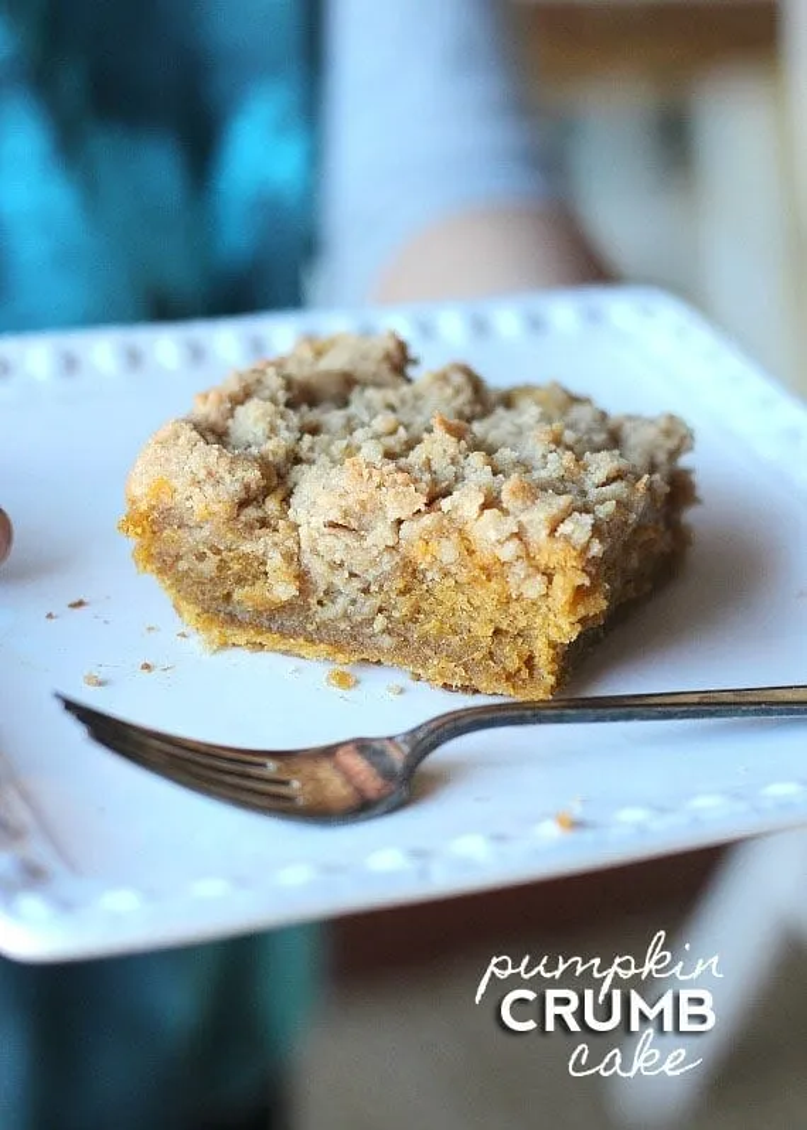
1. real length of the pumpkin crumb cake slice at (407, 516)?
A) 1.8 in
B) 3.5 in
B
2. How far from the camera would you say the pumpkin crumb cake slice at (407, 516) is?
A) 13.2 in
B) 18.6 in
A
